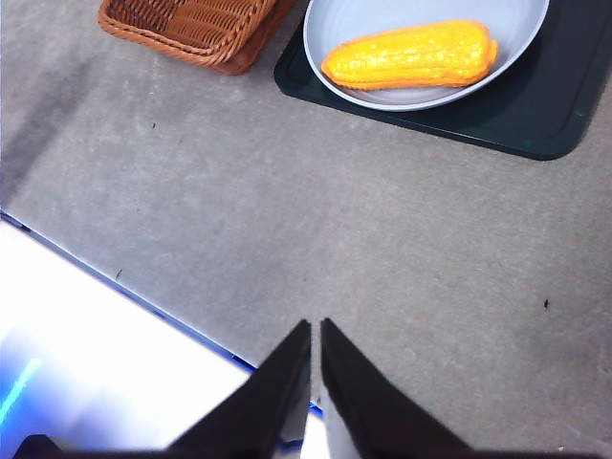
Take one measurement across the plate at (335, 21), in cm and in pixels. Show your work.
Actual size: about 16.7 cm
Opposite edges: (307, 55), (519, 55)
Size in the image = 519 - 307 = 212 px
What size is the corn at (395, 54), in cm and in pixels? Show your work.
Actual size: about 13.1 cm
Opposite edges: (326, 57), (498, 52)
Size in the image = sqrt((498 - 326)^2 + (57 - 52)^2) = 172 px
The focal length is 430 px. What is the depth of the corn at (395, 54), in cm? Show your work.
Distance = focal length * actual size / size in the image = 430 * 13.1 / 172 = 32.8 cm
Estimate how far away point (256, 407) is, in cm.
7.5
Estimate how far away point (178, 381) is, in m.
0.34
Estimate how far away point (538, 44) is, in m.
0.34
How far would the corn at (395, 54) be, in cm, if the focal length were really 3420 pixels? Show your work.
Distance = focal length * actual size / size in the image = 3420 * 13.1 / 172 = 260.5 cm
